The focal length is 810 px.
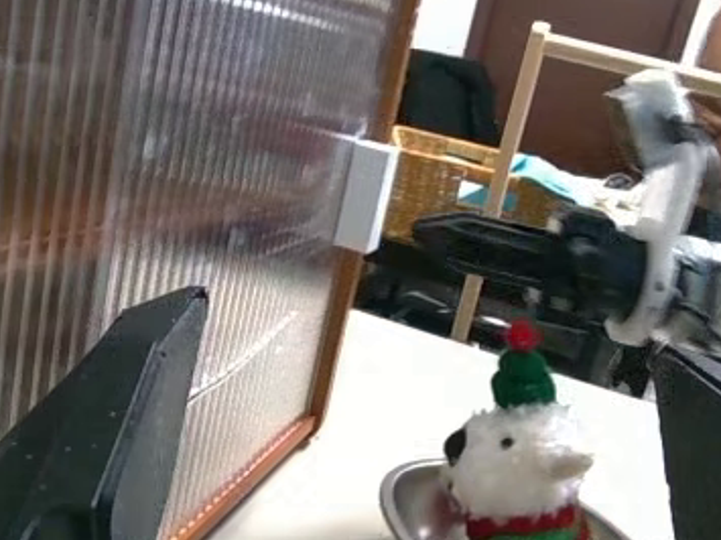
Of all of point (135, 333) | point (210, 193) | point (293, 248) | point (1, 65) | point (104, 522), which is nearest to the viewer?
point (104, 522)

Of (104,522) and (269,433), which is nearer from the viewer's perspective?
(104,522)

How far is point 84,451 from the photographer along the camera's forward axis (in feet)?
0.236

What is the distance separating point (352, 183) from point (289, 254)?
0.065m

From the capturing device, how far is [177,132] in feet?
0.884

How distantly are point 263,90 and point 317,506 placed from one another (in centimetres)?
24.3

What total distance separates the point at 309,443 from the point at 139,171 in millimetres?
298

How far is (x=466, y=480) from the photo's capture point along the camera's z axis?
371mm

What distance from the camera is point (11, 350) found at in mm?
225

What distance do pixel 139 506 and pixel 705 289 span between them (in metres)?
0.372

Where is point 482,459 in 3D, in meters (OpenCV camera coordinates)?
(0.056, 0.088, 0.367)

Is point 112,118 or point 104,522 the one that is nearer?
point 104,522

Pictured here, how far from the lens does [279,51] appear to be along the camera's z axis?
0.320 m

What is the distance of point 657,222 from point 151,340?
0.347 meters

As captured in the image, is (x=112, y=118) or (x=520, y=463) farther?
(x=520, y=463)

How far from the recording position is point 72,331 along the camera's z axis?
24.9 cm

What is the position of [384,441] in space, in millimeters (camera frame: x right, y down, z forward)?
(17, 115, 537)

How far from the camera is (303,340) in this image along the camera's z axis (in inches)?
18.19

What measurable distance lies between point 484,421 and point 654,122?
0.557ft

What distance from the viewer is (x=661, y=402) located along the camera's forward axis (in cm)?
10.9

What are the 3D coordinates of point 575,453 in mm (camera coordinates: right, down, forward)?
(96, 82, 353)

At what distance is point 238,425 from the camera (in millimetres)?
406

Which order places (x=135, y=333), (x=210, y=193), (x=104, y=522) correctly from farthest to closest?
(x=210, y=193) → (x=135, y=333) → (x=104, y=522)
